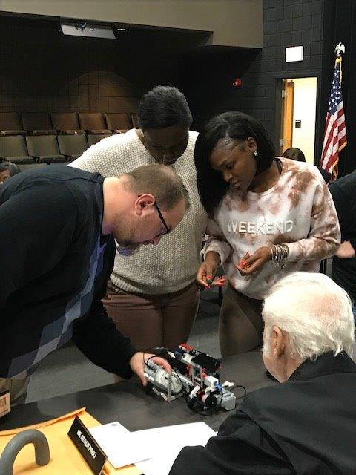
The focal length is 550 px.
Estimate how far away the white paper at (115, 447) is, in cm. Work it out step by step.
Endpoints: (106, 423), (132, 464)
Real size ≈ 11.3 cm
Size in pixels = √((132 − 106)² + (464 − 423)²) = 49 px
Distance = focal length × real size ÷ size in pixels = 550 × 11.3 ÷ 49 = 126.8 cm
